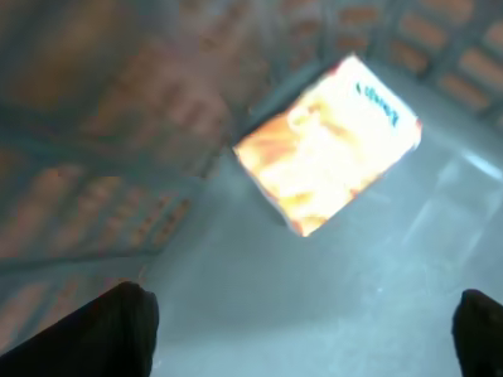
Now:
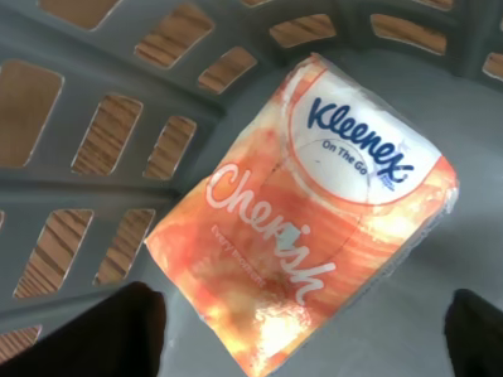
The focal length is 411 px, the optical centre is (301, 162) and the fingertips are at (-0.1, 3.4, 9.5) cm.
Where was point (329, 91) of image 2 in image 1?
[362, 74]
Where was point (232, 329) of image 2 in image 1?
[294, 205]
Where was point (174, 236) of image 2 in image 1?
[262, 145]
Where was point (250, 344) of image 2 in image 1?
[304, 214]
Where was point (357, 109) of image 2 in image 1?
[377, 87]
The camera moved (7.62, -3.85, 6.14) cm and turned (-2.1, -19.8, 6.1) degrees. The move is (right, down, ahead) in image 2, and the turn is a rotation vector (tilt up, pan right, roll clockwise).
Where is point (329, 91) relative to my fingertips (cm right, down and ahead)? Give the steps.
Same point in image 1: (362, 74)
Lens distortion: small
With the camera's turn undone = (362, 74) rotated by (2.1, 19.8, -6.1) degrees = (510, 31)
Parallax in x = 510 - 329 = 181 px
Pixels from centre = 510 - 301 = 209 px
Depth = (focal length * move right - pixels from centre * move ahead) / parallax = (411 * 7.62 - 209 * 6.14) / 181 = (3131.82 - 1283.26) / 181 = 1848.56 / 181 = 10.2 cm
Right of the camera = (x - centre x) * depth / focal length = (329 - 301) * 10.2 / 411 = 0.7 cm
Down from the camera = (y - centre y) * depth / focal length = (91 - 162) * 10.2 / 411 = -1.8 cm
From the fingertips = (right, down, depth) - fingertips = (0.7, -1.8, 10.2) - (-0.1, 3.4, 9.5) = (0.8, -5.2, 0.7) cm
Is that point where the fingertips would close? no
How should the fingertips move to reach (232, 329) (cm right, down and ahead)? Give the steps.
Same point in image 1: (294, 205)
Lens distortion: small
With the camera's turn undone = (294, 205) rotated by (2.1, 19.8, -6.1) degrees = (445, 184)
Parallax in x = 445 - 232 = 213 px
Pixels from centre = 445 - 301 = 144 px
Depth = (focal length * move right - pixels from centre * move ahead) / parallax = (411 * 7.62 - 144 * 6.14) / 213 = (3131.82 - 884.16) / 213 = 2247.66 / 213 = 10.6 cm
Right of the camera = (x - centre x) * depth / focal length = (232 - 301) * 10.6 / 411 = -1.8 cm
Down from the camera = (y - centre y) * depth / focal length = (329 - 162) * 10.6 / 411 = 4.3 cm
From the fingertips = (right, down, depth) - fingertips = (-1.8, 4.3, 10.6) - (-0.1, 3.4, 9.5) = (-1.7, 0.9, 1.1) cm
Is that point where the fingertips would close? maybe
